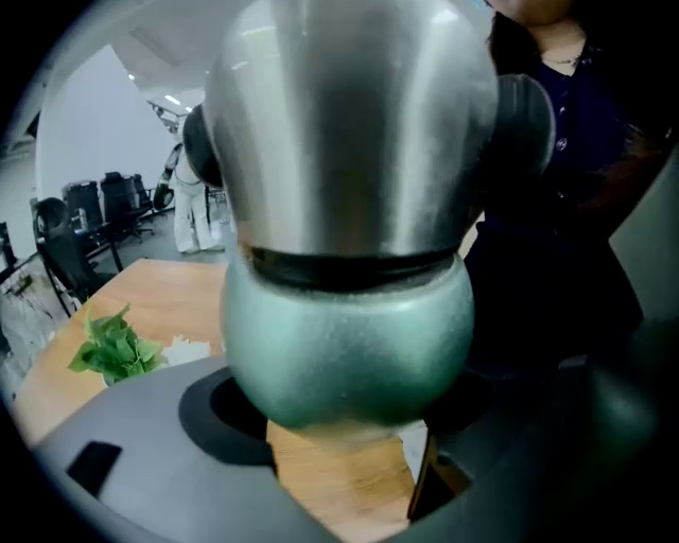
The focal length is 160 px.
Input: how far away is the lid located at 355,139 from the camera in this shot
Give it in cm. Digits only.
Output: 2.8
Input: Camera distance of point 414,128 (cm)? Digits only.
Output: 2.7
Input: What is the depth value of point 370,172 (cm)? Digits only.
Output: 3.1
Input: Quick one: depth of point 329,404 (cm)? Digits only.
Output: 3.6
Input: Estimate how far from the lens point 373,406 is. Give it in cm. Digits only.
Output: 3.6
